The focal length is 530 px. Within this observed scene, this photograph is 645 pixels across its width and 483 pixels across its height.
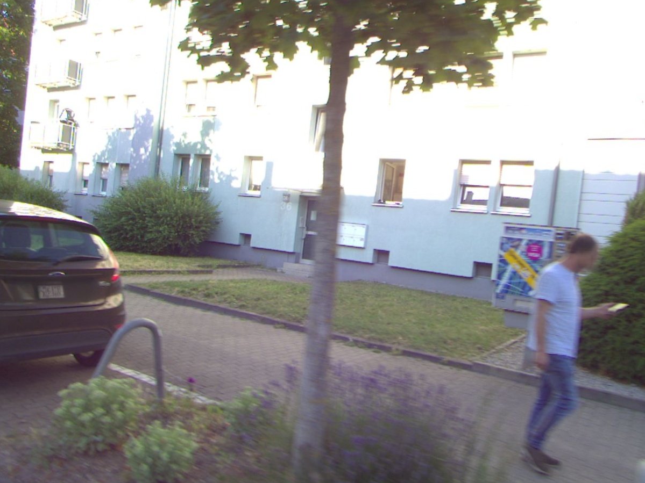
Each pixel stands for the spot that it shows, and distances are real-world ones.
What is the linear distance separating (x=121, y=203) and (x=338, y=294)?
689 inches

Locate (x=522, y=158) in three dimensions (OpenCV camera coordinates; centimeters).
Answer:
(513, -205, 1337)

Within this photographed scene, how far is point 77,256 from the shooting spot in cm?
449

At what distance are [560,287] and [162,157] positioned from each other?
64.8 ft

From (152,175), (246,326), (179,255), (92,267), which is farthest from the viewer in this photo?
(152,175)

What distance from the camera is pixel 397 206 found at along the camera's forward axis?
15271 mm

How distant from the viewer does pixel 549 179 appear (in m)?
13.0

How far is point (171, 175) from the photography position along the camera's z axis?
21.0 m

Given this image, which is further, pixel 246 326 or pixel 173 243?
pixel 173 243

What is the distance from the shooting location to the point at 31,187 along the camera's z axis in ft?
73.4

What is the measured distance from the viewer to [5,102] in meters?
27.5

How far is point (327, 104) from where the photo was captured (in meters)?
2.69

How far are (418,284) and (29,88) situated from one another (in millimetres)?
22043

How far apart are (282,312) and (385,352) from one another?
7.19 feet

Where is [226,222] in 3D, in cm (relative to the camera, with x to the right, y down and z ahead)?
(-341, -63, 1922)

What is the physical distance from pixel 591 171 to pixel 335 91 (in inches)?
466

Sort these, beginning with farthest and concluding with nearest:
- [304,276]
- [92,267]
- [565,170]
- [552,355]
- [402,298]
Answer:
[304,276] → [565,170] → [402,298] → [92,267] → [552,355]

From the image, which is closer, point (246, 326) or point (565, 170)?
point (246, 326)

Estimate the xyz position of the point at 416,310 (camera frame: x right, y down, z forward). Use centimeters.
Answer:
(190, 134, 1057)

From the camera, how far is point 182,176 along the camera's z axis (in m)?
18.9

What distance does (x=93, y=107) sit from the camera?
24043mm

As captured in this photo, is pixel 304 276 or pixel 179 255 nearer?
pixel 304 276

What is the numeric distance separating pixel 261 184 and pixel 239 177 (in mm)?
1108
